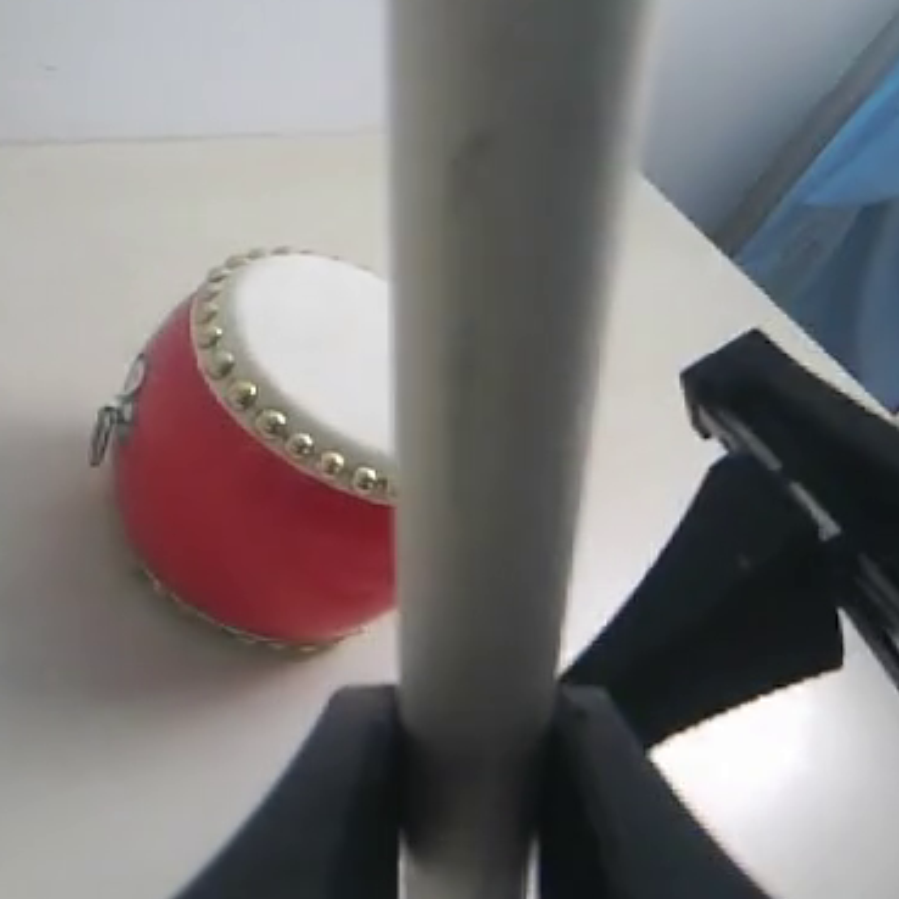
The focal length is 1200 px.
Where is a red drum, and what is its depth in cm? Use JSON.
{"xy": [244, 434], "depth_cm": 38.4}
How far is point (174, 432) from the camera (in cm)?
39.7
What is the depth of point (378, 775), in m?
0.097
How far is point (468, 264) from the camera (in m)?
0.070
